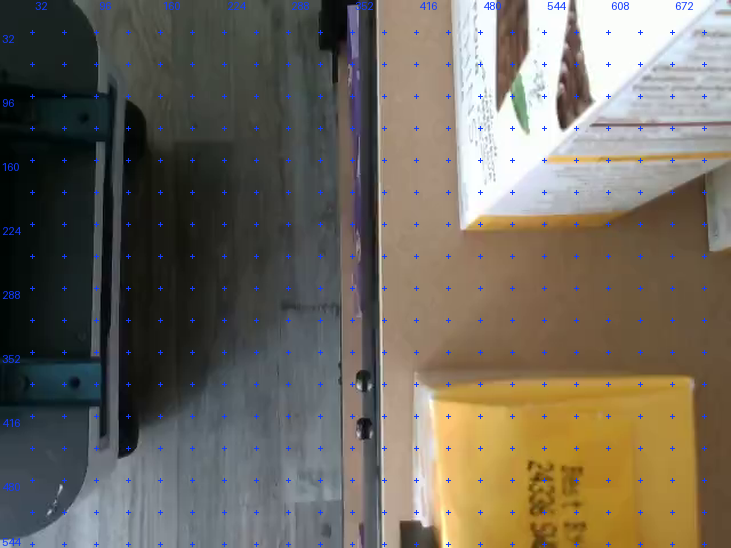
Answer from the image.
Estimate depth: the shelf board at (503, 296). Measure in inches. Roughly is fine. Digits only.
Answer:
10
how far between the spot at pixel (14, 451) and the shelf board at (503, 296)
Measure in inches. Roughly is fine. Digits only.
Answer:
21
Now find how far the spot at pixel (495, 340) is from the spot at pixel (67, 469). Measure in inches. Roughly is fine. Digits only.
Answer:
20
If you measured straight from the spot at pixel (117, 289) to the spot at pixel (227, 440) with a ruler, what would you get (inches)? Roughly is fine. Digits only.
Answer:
13
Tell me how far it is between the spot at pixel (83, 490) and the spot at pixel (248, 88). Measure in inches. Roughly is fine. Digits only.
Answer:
24
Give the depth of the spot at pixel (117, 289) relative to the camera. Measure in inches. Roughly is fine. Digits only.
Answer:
28
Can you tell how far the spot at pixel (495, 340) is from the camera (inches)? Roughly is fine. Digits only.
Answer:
10
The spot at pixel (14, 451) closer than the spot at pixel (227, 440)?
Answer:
yes
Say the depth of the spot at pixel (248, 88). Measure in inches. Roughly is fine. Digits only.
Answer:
39
